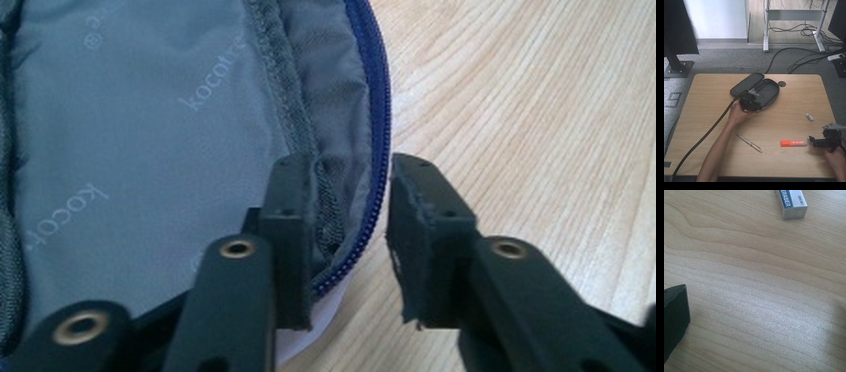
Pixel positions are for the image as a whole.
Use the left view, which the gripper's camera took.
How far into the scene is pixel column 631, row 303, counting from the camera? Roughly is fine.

Approx. 140 mm

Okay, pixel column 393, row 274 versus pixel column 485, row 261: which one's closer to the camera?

Pixel column 485, row 261

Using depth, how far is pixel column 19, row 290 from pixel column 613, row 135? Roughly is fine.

Approx. 222 mm

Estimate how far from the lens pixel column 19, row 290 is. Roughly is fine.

Approx. 114 mm

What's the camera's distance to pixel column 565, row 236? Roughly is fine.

Approx. 148 mm

